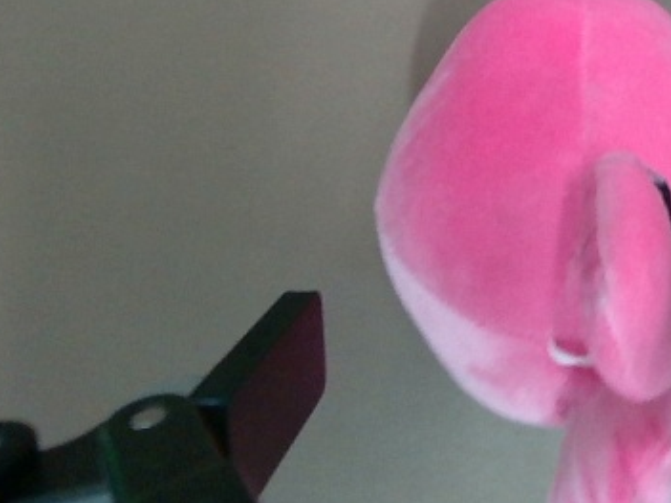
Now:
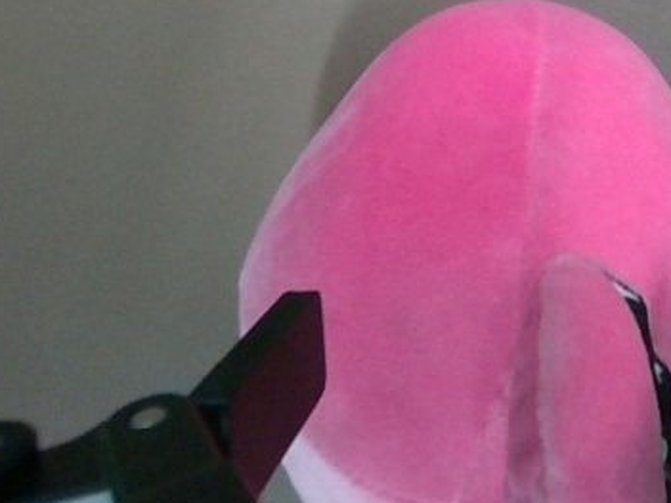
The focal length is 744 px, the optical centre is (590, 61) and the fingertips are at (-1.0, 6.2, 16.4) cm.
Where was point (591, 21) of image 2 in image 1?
out of view
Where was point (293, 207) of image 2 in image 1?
[413, 145]
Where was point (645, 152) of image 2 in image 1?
[670, 87]
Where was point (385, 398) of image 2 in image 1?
[495, 266]
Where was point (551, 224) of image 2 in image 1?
[601, 141]
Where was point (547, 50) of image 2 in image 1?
[590, 15]
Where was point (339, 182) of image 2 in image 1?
[445, 125]
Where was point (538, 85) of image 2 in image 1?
[585, 42]
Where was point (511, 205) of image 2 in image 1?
[571, 130]
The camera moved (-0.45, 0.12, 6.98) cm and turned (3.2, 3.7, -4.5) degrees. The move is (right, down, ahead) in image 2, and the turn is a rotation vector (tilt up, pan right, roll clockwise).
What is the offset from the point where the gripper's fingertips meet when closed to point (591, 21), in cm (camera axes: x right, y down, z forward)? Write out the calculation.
In image 1: out of view, so can't triangulate
Estimated depth ≈ 24.2 cm
Right of the camera = (x - centre x) · depth / focal length = (591 - 590) · 24.2 / 744 = 0.0 cm
Down from the camera = (y - centre y) · depth / focal length = (21 - 61) · 24.2 / 744 = -1.3 cm
From the fingertips = (right, down, depth) - fingertips = (0.0, -1.3, 24.2) - (-1.0, 6.2, 16.4) = (1.0, -7.5, 7.8) cm
Between the fingers? no
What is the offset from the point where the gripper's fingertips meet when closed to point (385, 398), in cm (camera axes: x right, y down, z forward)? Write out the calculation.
In image 1: (495, 266)
Lens distortion: small
Without the rotation = (495, 266) rotated by (-3.2, -3.7, 4.5) degrees = (426, 304)
Parallax in y = 304 - 398 = -94 px
Pixels from centre = 304 - 61 = 243 px
Depth = (focal length · move down - pixels from centre · move ahead) / parallax = (744 · 0.12 - 243 · 6.98) / (-94) = (89.28 - 1696.14) / (-94) = -1606.86 / (-94) = 17.1 cm
Right of the camera = (x - centre x) · depth / focal length = (385 - 590) · 17.1 / 744 = -4.7 cm
Down from the camera = (y - centre y) · depth / focal length = (398 - 61) · 17.1 / 744 = 7.7 cm
From the fingertips = (right, down, depth) - fingertips = (-4.7, 7.7, 17.1) - (-1.0, 6.2, 16.4) = (-3.7, 1.5, 0.7) cm
Between the fingers? maybe
